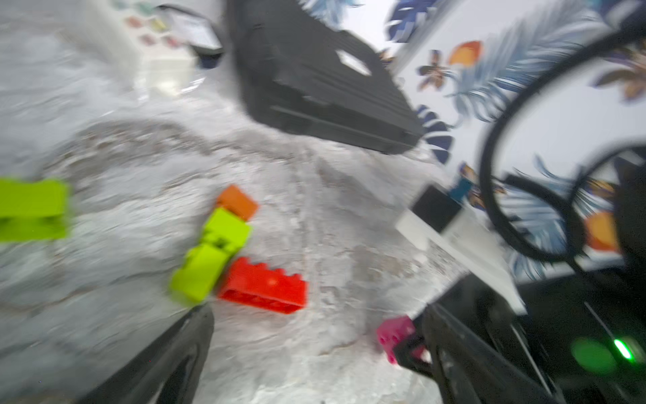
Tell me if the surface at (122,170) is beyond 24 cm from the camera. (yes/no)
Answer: no
